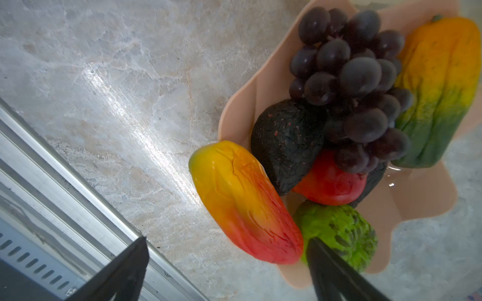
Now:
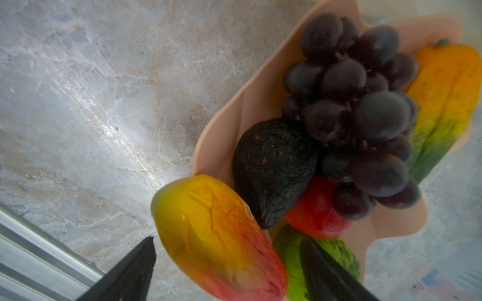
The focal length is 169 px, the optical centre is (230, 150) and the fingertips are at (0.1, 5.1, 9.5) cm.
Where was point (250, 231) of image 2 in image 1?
[265, 184]
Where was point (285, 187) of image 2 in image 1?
[294, 153]
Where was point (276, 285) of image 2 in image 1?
[291, 240]
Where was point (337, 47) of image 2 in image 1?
[327, 31]
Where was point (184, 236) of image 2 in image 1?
[213, 180]
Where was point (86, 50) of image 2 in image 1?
[140, 60]
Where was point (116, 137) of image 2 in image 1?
[159, 125]
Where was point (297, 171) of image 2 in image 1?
[304, 139]
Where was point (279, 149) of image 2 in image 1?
[288, 121]
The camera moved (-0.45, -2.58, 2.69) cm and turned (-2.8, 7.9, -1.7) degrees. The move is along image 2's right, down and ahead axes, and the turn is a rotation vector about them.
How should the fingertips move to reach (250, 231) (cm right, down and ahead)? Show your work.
Match in image 1: (265, 184)
Lens distortion: small
Without the rotation = (265, 184) rotated by (2.8, -7.9, 1.7) degrees = (240, 176)
Shift in y = 176 - 231 = -55 px
Pixels from centre = 176 - 150 = 26 px
Depth = (focal length · move down - pixels from centre · move ahead) / shift = (169 · (-2.58) - 26 · 2.69) / (-55) = (-436.02 - 69.94) / (-55) = -505.96 / (-55) = 9.2 cm
Right of the camera ≈ 1.1 cm
Down from the camera ≈ 4.1 cm
From the fingertips = (right, down, depth) - fingertips = (1.1, 4.1, 9.2) - (0.1, 5.1, 9.5) = (1.0, -1.0, -0.3) cm
Between the fingers? yes
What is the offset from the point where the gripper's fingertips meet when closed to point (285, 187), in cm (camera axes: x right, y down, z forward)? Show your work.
Match in image 1: (294, 153)
Lens distortion: small
Without the rotation = (294, 153) rotated by (2.8, -7.9, 1.7) degrees = (269, 146)
Shift in y = 146 - 187 = -41 px
Pixels from centre = 146 - 150 = -4 px
Depth = (focal length · move down - pixels from centre · move ahead) / shift = (169 · (-2.58) - (-4) · 2.69) / (-41) = (-436.02 - (-10.76)) / (-41) = -425.26 / (-41) = 10.4 cm
Right of the camera ≈ 3.4 cm
Down from the camera ≈ 2.1 cm
From the fingertips = (right, down, depth) - fingertips = (3.4, 2.1, 10.4) - (0.1, 5.1, 9.5) = (3.3, -3.0, 0.9) cm
Between the fingers? no
